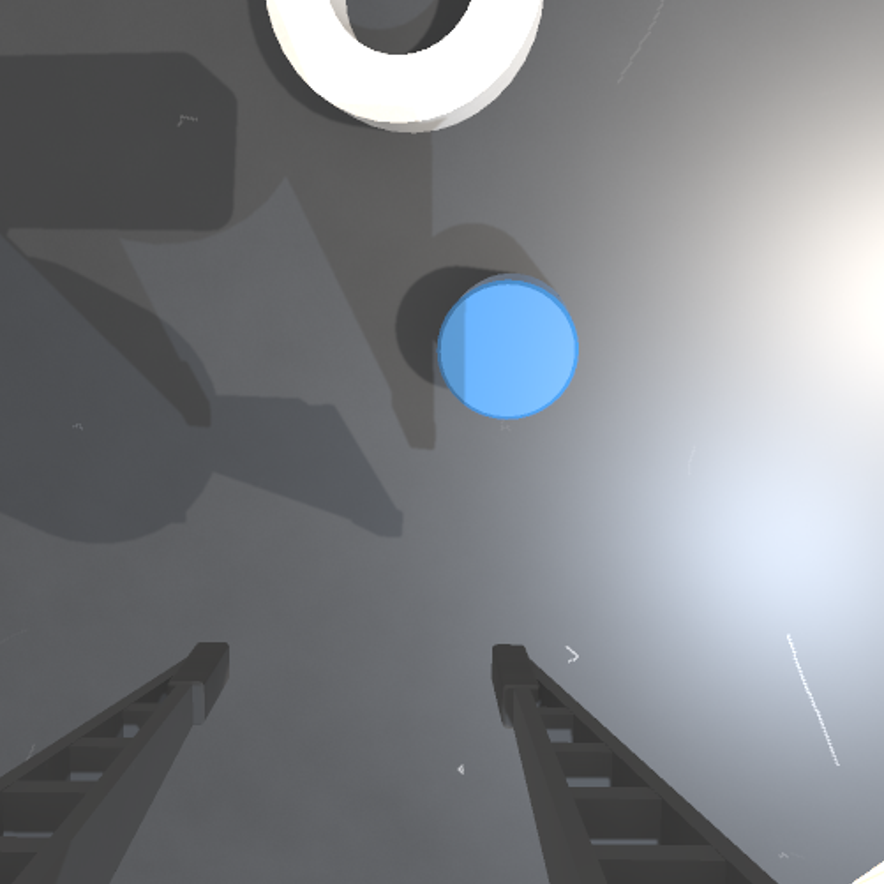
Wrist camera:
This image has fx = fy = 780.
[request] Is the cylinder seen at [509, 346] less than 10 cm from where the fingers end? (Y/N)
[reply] Y
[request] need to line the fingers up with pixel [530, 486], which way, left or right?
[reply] right
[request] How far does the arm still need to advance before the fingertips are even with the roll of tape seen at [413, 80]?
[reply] 29 mm
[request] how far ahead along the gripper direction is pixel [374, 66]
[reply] 30 mm
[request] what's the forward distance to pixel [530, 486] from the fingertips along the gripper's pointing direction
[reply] 59 mm
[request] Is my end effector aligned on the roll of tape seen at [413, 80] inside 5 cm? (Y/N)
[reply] N
